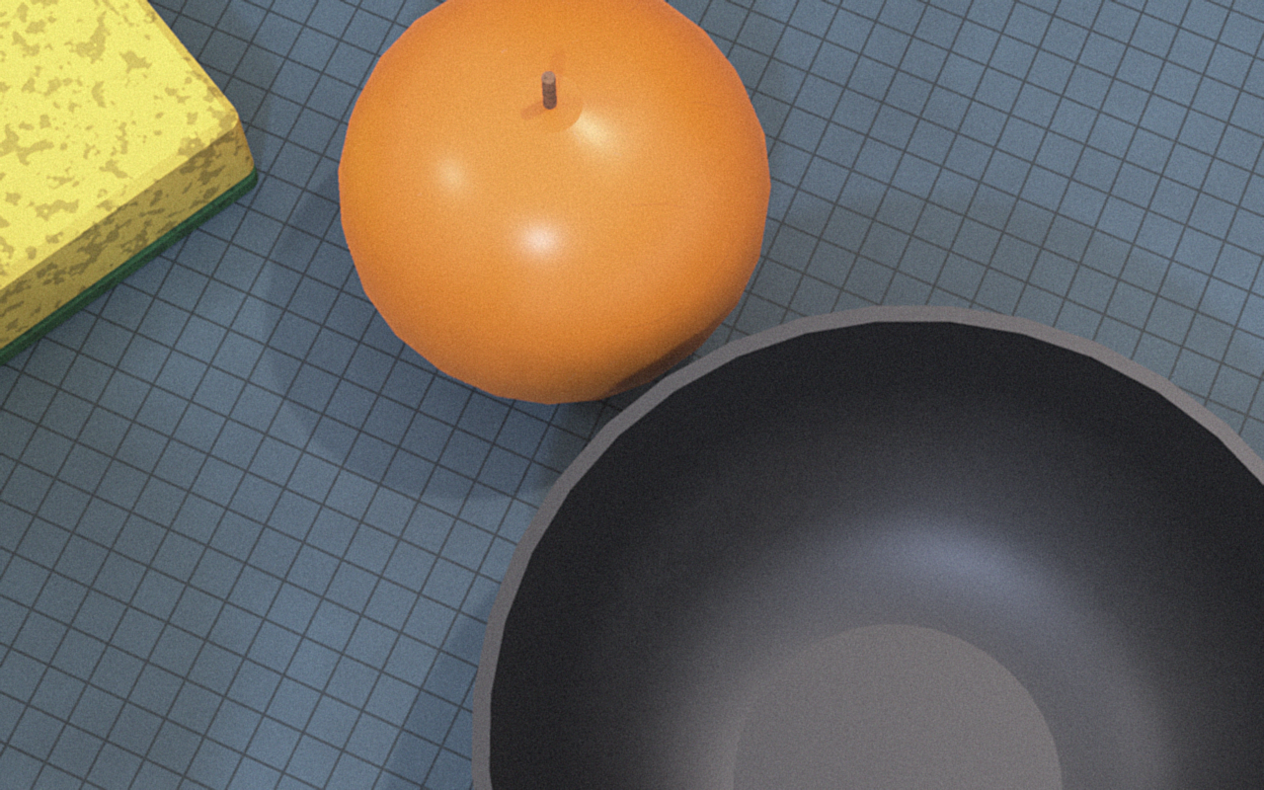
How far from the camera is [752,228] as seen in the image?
45.5 cm

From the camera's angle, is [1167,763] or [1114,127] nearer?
[1167,763]

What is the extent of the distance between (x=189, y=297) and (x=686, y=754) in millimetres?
138

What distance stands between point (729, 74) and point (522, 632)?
0.360 feet

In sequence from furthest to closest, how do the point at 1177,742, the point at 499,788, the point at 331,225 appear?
the point at 331,225
the point at 1177,742
the point at 499,788

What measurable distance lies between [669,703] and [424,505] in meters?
0.064

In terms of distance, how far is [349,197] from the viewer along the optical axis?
17.83 inches

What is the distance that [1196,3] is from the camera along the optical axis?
52.5 centimetres

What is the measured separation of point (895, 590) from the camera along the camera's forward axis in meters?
0.478

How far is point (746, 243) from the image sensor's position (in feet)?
1.490

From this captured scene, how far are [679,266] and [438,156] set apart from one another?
47 millimetres

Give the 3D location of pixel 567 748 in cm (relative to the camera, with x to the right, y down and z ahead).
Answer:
(-1.2, 6.4, 44.9)

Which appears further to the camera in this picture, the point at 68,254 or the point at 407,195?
the point at 68,254

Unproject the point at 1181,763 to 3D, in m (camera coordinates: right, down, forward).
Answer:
(0.102, 0.069, 0.460)

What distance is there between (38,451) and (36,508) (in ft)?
0.038

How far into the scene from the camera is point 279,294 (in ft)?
1.650

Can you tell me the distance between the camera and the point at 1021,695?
1.551 ft

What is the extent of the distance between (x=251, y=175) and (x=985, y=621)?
0.173m

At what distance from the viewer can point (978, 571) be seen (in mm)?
477

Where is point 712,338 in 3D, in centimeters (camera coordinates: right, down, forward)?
(1.6, -1.2, 50.0)

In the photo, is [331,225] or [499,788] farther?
[331,225]

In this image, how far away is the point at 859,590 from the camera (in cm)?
47.8

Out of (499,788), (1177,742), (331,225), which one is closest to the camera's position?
(499,788)
